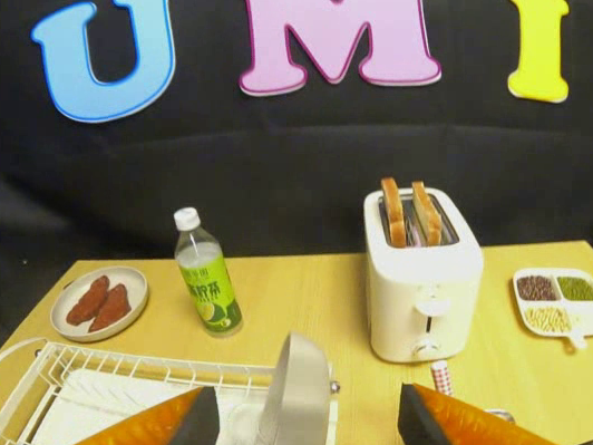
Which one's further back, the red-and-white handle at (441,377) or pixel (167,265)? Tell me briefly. Farther: pixel (167,265)
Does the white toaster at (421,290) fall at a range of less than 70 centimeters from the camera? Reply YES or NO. YES
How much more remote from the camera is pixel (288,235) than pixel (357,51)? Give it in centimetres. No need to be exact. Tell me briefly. It's 18 centimeters deeper.
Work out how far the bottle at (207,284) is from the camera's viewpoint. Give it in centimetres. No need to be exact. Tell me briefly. That's 43 centimeters.
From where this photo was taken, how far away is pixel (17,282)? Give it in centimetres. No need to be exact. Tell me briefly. 78 centimeters from the camera.
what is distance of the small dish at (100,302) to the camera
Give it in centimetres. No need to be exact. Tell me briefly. Maybe 55 centimeters.
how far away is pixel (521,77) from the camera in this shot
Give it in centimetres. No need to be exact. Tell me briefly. Depth: 53 centimeters.
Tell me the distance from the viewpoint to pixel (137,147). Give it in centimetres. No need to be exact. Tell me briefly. 62 centimeters from the camera.
